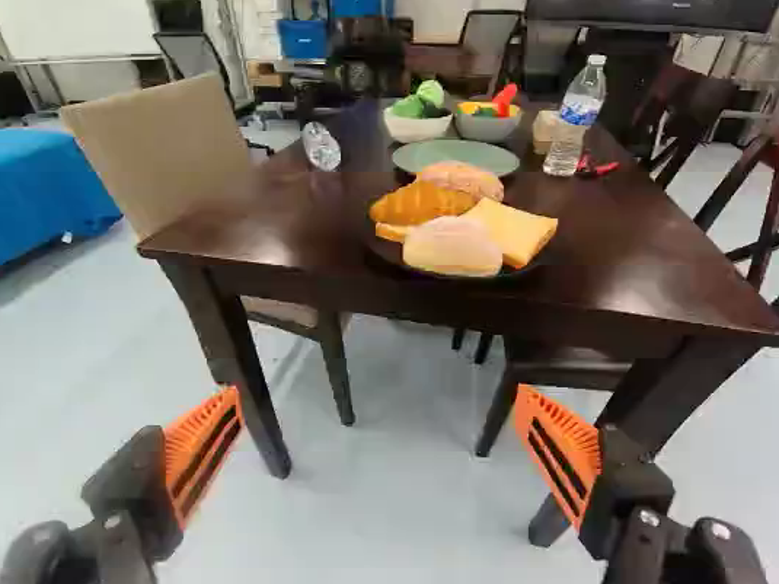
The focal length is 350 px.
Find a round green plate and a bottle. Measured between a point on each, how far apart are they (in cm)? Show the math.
Round green plate: at (420, 155), depth ≈ 74.4 cm
Bottle: at (586, 96), depth ≈ 59.4 cm
Gap in the image plane ≈ 27.3 cm
Depth gap = 74.4 - 59.4 = 15.0 cm
Total distance = √(gap in the image plane² + depth gap²) = √(27.3² + 15.0²) = 31.1 cm
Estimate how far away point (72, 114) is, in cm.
53.9
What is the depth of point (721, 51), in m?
3.15
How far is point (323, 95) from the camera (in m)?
2.64
